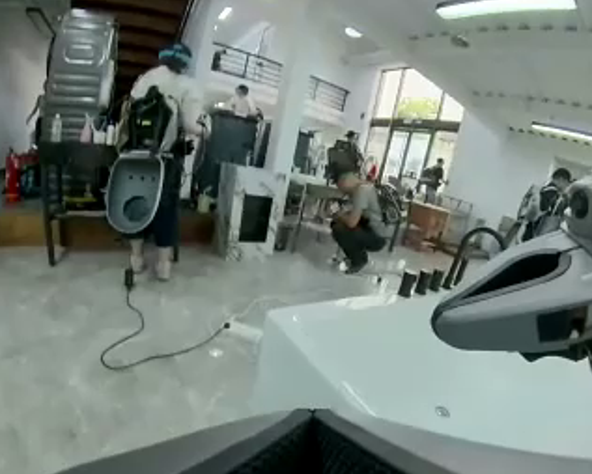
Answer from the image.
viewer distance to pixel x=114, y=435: 70.6 centimeters
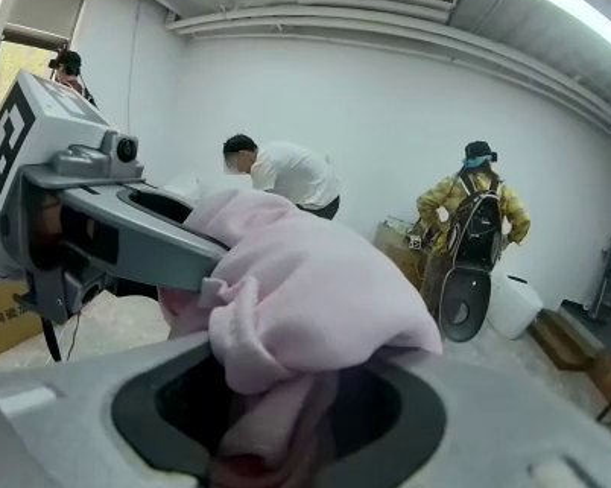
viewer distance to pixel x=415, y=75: 187.2 centimeters
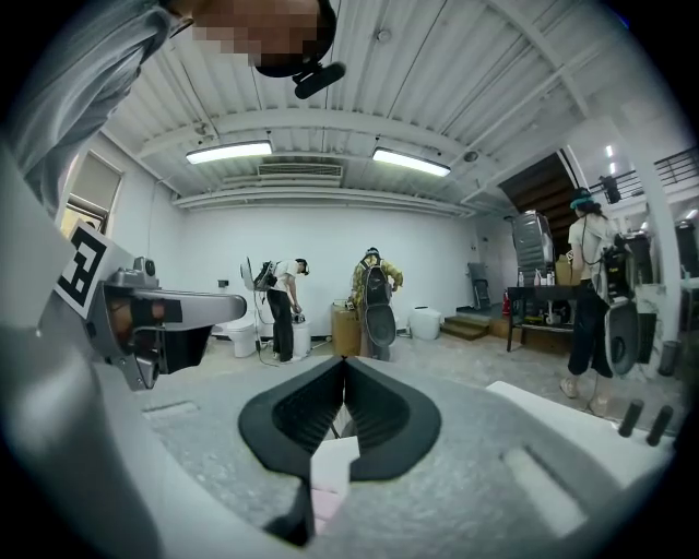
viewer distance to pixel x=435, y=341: 242.5 centimeters
